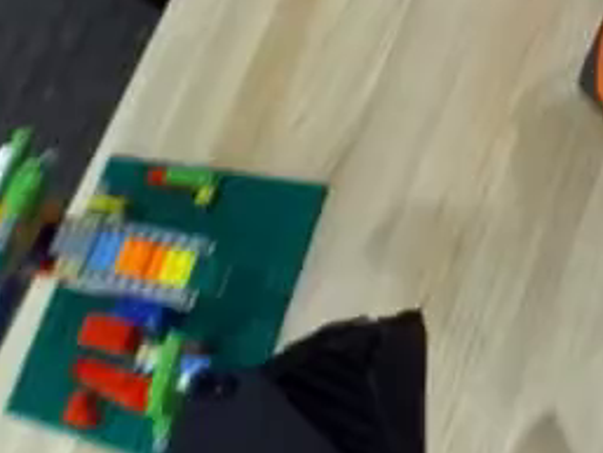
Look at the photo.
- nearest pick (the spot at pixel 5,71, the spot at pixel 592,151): The spot at pixel 592,151.
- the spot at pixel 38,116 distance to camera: 81.7 inches.
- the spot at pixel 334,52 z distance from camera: 19.5 inches.
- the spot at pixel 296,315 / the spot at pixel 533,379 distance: 5.1 inches.
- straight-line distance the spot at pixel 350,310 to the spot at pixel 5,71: 77.1 inches.
